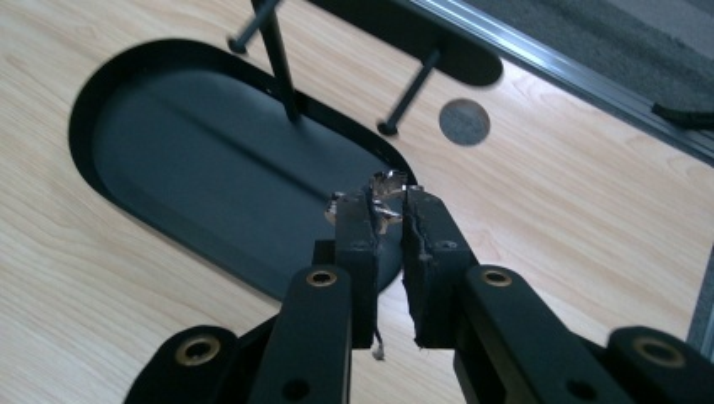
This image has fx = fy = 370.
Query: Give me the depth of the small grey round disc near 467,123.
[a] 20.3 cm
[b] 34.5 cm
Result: b
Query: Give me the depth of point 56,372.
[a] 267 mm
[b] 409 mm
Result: a
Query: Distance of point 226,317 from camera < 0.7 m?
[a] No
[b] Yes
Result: b
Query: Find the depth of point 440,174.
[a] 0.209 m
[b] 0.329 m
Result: b
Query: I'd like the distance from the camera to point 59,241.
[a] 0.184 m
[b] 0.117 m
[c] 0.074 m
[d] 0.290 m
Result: d
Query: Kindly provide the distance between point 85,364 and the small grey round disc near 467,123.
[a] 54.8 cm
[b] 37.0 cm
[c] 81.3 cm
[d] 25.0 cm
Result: b
